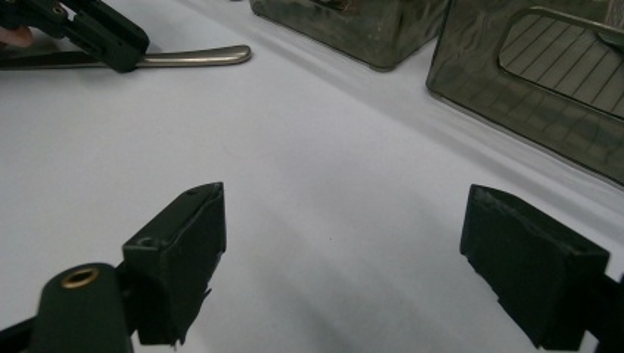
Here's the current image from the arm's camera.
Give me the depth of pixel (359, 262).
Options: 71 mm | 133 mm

133 mm

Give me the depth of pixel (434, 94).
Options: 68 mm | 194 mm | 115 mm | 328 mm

194 mm

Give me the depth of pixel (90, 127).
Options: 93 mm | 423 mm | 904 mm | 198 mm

198 mm

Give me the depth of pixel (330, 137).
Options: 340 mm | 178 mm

178 mm

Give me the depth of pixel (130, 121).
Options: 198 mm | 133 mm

198 mm

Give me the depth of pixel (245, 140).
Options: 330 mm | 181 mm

181 mm

